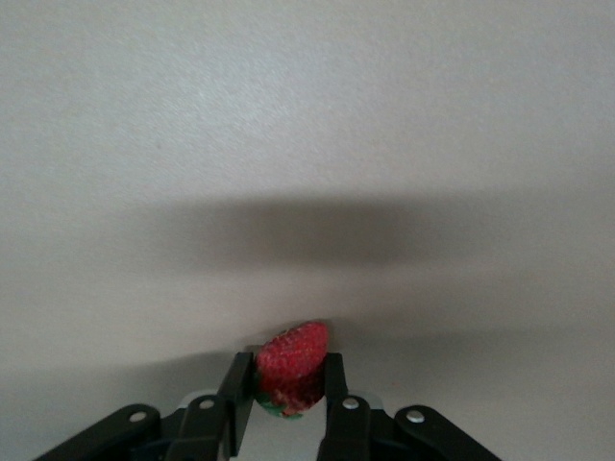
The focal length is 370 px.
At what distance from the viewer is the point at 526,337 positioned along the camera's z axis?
0.541ft

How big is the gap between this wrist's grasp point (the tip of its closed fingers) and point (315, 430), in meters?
0.030

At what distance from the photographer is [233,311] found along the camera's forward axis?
0.157m

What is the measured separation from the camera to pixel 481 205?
0.153 metres

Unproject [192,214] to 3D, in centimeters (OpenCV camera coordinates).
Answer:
(-4.7, -0.8, 14.9)

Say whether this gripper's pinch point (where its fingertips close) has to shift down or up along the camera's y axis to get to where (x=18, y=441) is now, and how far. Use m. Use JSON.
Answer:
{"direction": "down", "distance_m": 0.029}

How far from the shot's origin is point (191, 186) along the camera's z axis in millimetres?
147

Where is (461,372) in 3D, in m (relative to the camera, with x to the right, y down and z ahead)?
(0.068, 0.062, 0.167)

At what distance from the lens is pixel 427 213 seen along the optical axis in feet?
0.501

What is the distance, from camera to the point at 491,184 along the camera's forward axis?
152 millimetres

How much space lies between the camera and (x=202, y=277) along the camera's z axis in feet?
0.504

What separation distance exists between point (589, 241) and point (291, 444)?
15.9 cm

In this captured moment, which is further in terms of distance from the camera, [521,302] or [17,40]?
[521,302]

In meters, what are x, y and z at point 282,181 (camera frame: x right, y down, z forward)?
(-0.011, -0.021, 0.148)

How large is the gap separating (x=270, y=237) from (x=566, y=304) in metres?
0.133

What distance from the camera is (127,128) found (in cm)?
14.1

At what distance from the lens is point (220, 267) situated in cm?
15.3

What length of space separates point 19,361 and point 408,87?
196 mm

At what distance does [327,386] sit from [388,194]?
0.077 m

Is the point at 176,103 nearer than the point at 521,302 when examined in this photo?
Yes

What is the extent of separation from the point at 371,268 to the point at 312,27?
0.096 metres

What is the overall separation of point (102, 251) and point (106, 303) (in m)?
0.022

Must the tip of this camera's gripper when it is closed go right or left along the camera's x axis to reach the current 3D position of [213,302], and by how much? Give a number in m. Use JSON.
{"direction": "left", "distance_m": 0.030}

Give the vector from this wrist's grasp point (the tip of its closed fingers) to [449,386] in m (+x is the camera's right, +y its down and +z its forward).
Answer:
(0.073, 0.007, 0.004)

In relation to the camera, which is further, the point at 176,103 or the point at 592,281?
the point at 592,281
